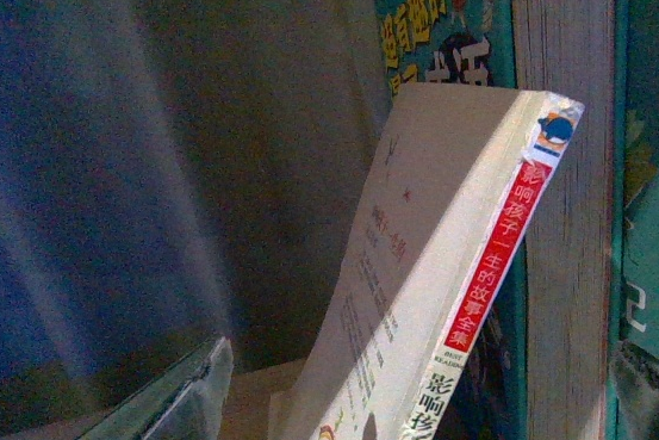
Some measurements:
In this image, is the paperback at x=402, y=357 less than 1 cm from the tips of the fingers?
No.
Which direction and how far sideways to align the fingertips with the thicker teal-covered book at x=569, y=261?
Right by 6 cm.
What is the depth gap between the gripper fingertips and the thicker teal-covered book at x=569, y=261, along the approach direction only?
6 cm.
